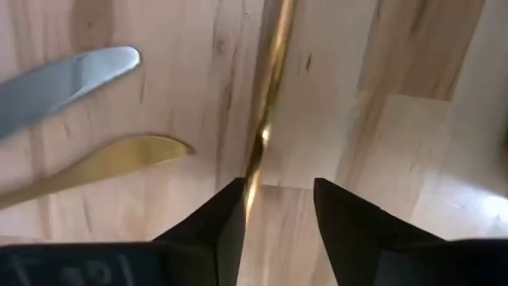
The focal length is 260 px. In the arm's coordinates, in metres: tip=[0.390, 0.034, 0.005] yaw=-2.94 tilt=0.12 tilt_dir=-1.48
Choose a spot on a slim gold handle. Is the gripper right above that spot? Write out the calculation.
Slim gold handle: pixel (266, 119)
Spot straight below the gripper: (281, 176)
Gap right in the picture ≈ -0.008 m
Gap up in the picture ≈ 0.027 m
Picture right, in the arm's axes = (cos(yaw), sin(yaw)) = (cos(-2.94), sin(-2.94)) = (-0.980, -0.200)
Picture up, in the arm's axes = (-sin(yaw), cos(yaw)) = (0.200, -0.980)
Move = gap right · picture right + gap up · picture up = -0.008 · (-0.980, -0.200) + 0.027 · (0.200, -0.980) = (0.013, -0.025) m
New position = tip + move = (0.390, 0.034) + (0.013, -0.025) = (0.403, 0.009) m
Distance to move = √(0.013² + (-0.025)²) = 0.028 m
Lined up (within 0.02 m)? 0.028 ≥ 0.02, so no
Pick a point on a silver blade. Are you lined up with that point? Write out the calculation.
Silver blade: pixel (64, 79)
Spot straight below the gripper: (281, 176)
Gap right in the picture ≈ -0.089 m
Gap up in the picture ≈ 0.045 m
Picture right, in the arm's axes = (cos(yaw), sin(yaw)) = (cos(-2.94), sin(-2.94)) = (-0.980, -0.200)
Picture up, in the arm's axes = (-sin(yaw), cos(yaw)) = (0.200, -0.980)
Move = gap right · picture right + gap up · picture up = -0.089 · (-0.980, -0.200) + 0.045 · (0.200, -0.980) = (0.096, -0.026) m
New position = tip + move = (0.390, 0.034) + (0.096, -0.026) = (0.486, 0.008) m
Distance to move = √(0.096² + (-0.026)²) = 0.099 m
Lined up (within 0.02 m)? 0.099 ≥ 0.02, so no
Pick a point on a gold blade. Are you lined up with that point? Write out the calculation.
Gold blade: pixel (111, 162)
Spot straight below the gripper: (281, 176)
Gap right in the picture ≈ -0.076 m
Gap up in the picture ≈ 0.008 m
Picture right, in the arm's axes = (cos(yaw), sin(yaw)) = (cos(-2.94), sin(-2.94)) = (-0.980, -0.200)
Picture up, in the arm's axes = (-sin(yaw), cos(yaw)) = (0.200, -0.980)
Move = gap right · picture right + gap up · picture up = -0.076 · (-0.980, -0.200) + 0.008 · (0.200, -0.980) = (0.076, 0.007) m
New position = tip + move = (0.390, 0.034) + (0.076, 0.007) = (0.466, 0.041) m
Distance to move = √(0.076² + 0.007²) = 0.076 m
Lined up (within 0.02 m)? 0.076 ≥ 0.02, so no
